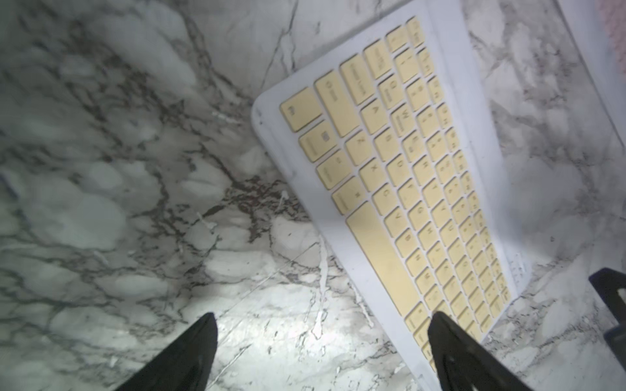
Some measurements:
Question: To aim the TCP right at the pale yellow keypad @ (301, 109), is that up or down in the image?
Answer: Shift up, then it points at the pale yellow keypad @ (301, 109).

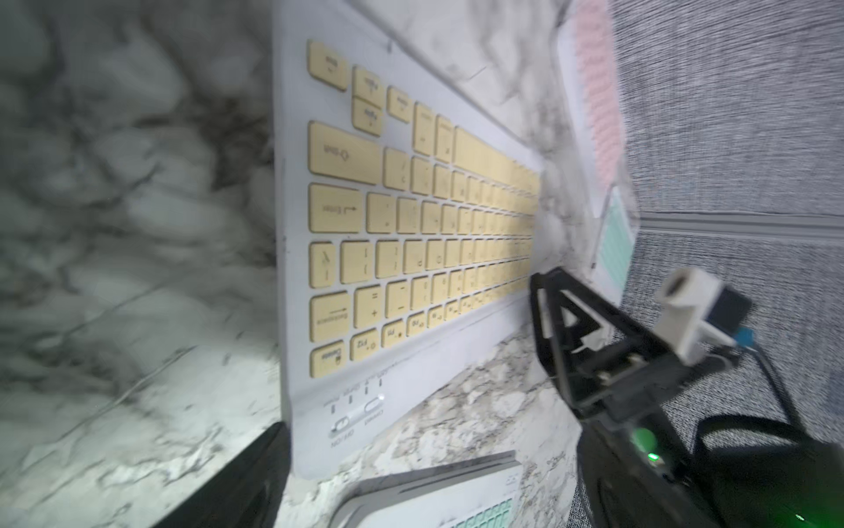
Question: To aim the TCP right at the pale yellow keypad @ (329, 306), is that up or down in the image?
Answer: Shift up, then it points at the pale yellow keypad @ (329, 306).

